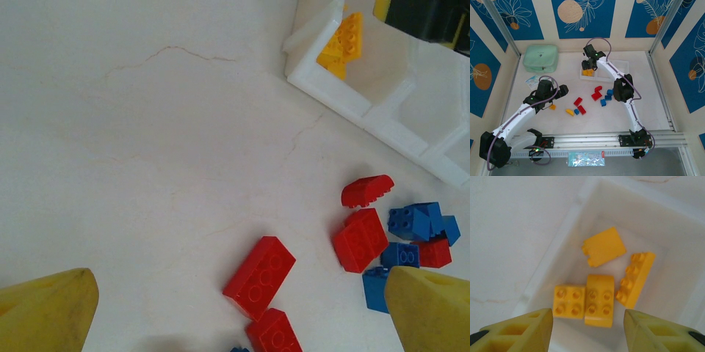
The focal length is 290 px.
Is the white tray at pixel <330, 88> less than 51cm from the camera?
yes

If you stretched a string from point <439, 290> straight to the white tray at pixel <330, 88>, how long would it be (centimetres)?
25.8cm

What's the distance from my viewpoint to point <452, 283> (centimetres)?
7.6cm

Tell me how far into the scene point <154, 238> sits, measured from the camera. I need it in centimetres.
21.9cm

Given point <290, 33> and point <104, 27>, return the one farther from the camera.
point <290, 33>

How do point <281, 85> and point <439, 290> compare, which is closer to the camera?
point <439, 290>

